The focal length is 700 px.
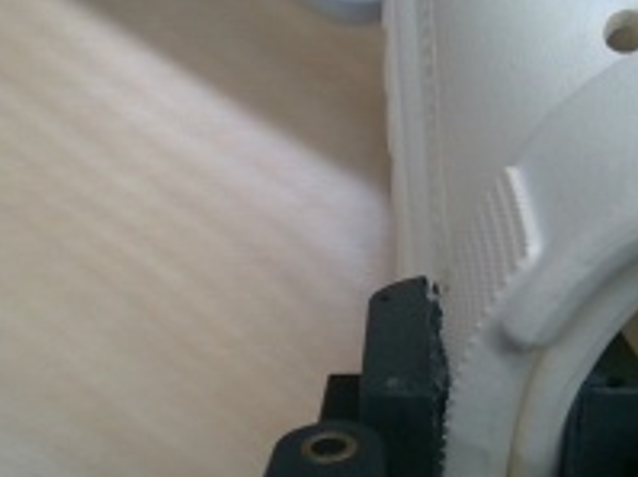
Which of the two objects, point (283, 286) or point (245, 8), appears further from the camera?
point (245, 8)

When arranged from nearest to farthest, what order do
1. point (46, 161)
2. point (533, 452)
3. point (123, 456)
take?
point (533, 452) < point (123, 456) < point (46, 161)

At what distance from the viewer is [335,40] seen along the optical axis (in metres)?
0.246

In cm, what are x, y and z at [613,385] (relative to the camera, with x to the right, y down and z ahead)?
(3.3, 1.7, 7.5)

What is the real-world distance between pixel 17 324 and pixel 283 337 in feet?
0.272

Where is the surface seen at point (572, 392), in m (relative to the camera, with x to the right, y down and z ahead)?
(0.029, 0.017, 0.075)

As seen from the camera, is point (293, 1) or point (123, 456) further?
point (293, 1)

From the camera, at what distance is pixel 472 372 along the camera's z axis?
76mm

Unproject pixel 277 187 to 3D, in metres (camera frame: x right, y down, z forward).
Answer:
(-0.013, -0.016, 0.233)

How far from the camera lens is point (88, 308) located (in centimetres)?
22.9

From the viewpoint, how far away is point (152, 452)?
214 mm

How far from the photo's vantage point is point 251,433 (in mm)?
213

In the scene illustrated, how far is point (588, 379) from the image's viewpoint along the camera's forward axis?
0.246 feet

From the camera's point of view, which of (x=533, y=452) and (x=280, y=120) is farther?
(x=280, y=120)

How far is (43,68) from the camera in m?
0.253

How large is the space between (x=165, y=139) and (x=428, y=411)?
18.5 cm

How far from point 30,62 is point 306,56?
0.093m

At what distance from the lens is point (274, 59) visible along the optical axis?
0.246m

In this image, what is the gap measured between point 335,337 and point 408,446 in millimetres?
142

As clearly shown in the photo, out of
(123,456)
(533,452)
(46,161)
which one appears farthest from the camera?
(46,161)

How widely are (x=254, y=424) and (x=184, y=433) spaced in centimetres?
2.1

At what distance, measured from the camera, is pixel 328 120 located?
23.8cm

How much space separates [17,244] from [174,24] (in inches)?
3.56
